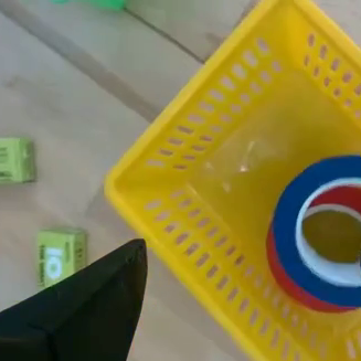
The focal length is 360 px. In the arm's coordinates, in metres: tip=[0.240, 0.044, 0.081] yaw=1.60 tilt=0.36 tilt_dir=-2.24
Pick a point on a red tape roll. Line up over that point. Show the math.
Red tape roll: pixel (309, 297)
Spot straight below the gripper: (285, 226)
Error right in the picture ≈ 0.011 m
Error up in the picture ≈ -0.033 m
Picture right, in the arm's axes = (cos(yaw), sin(yaw)) = (cos(1.60), sin(1.60)) = (-0.029, 1.000)
Picture up, in the arm's axes = (-sin(yaw), cos(yaw)) = (-1.000, -0.029)
Move = error right × picture right + error up × picture up = 0.011 × (-0.029, 1.000) + (-0.033) × (-1.000, -0.029) = (0.033, 0.012) m
New position = tip + move = (0.240, 0.044) + (0.033, 0.012) = (0.273, 0.056) m
Distance to move = √(0.033² + 0.012²) = 0.035 m
Lined up to begin with (within 0.02 m)? 0.035 ≥ 0.02, so no
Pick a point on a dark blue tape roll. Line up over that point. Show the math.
Dark blue tape roll: pixel (353, 237)
Spot straight below the gripper: (285, 226)
Error right in the picture ≈ 0.031 m
Error up in the picture ≈ -0.014 m
Picture right, in the arm's axes = (cos(yaw), sin(yaw)) = (cos(1.60), sin(1.60)) = (-0.029, 1.000)
Picture up, in the arm's axes = (-sin(yaw), cos(yaw)) = (-1.000, -0.029)
Move = error right × picture right + error up × picture up = 0.031 × (-0.029, 1.000) + (-0.014) × (-1.000, -0.029) = (0.013, 0.031) m
New position = tip + move = (0.240, 0.044) + (0.013, 0.031) = (0.253, 0.075) m
Distance to move = √(0.013² + 0.031²) = 0.034 m
Lined up to begin with (within 0.02 m)? 0.034 ≥ 0.02, so no
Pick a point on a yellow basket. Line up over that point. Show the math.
Yellow basket: pixel (210, 155)
Spot straight below the gripper: (285, 226)
Error right in the picture ≈ -0.047 m
Error up in the picture ≈ 0.029 m
Picture right, in the arm's axes = (cos(yaw), sin(yaw)) = (cos(1.60), sin(1.60)) = (-0.029, 1.000)
Picture up, in the arm's axes = (-sin(yaw), cos(yaw)) = (-1.000, -0.029)
Move = error right × picture right + error up × picture up = -0.047 × (-0.029, 1.000) + 0.029 × (-1.000, -0.029) = (-0.028, -0.048) m
New position = tip + move = (0.240, 0.044) + (-0.028, -0.048) = (0.212, -0.004) m
Distance to move = √((-0.028)² + (-0.048)²) = 0.056 m
Lined up to begin with (within 0.02 m)? 0.056 ≥ 0.02, so no
